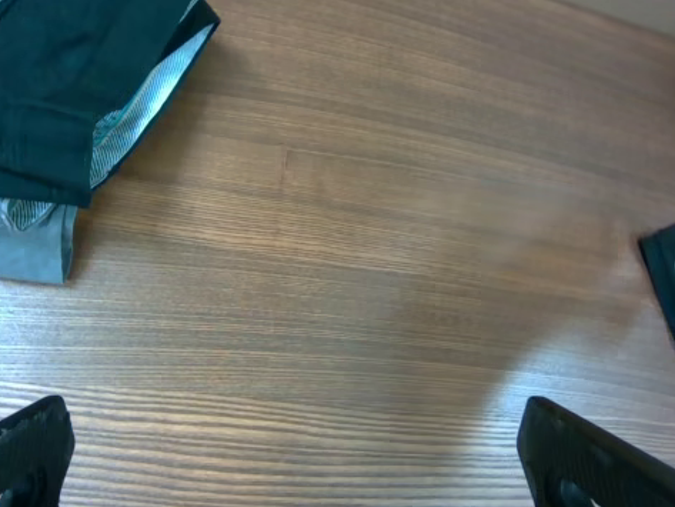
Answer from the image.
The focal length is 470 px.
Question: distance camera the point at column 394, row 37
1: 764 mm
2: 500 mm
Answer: 2

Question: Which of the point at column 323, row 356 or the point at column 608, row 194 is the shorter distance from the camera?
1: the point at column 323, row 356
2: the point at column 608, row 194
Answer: 1

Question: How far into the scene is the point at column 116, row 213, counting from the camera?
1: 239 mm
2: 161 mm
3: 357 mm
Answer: 3

